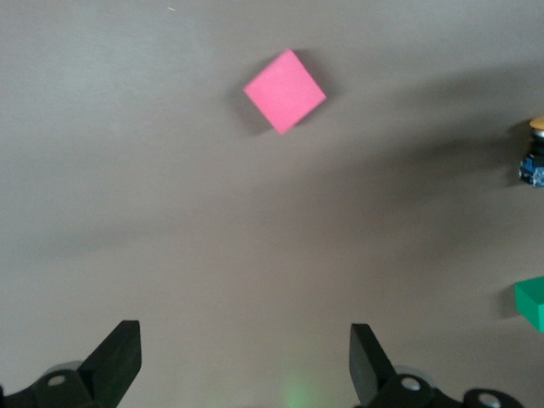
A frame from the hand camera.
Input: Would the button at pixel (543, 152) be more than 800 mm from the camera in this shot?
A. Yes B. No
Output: B
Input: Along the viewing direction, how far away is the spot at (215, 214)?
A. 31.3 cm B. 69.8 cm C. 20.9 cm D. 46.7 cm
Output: D
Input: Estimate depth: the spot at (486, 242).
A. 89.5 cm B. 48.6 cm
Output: B
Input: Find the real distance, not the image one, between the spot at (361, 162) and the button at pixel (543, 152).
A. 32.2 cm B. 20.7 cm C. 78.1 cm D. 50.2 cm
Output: B
